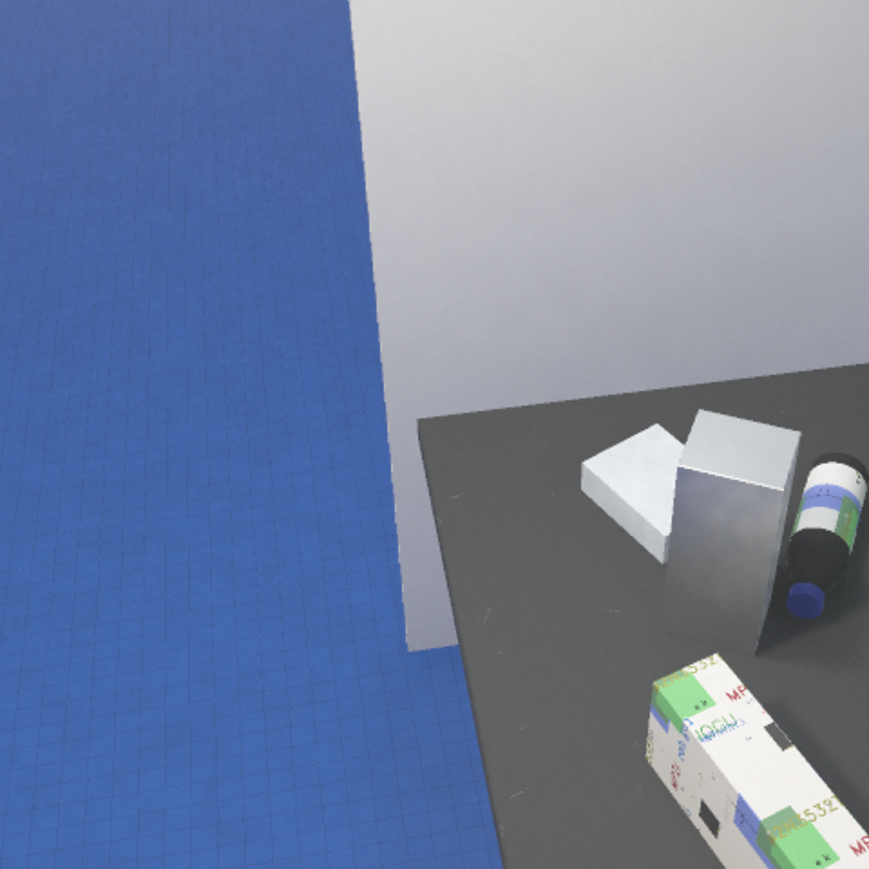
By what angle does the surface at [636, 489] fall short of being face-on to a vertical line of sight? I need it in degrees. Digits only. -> 0
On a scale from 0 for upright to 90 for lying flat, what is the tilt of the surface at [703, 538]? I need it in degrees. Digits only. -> 0
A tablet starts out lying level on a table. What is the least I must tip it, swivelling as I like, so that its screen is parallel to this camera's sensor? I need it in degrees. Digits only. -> 48
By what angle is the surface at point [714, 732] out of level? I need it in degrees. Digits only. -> 0
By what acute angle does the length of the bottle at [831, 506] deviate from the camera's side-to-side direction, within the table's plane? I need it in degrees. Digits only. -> 67
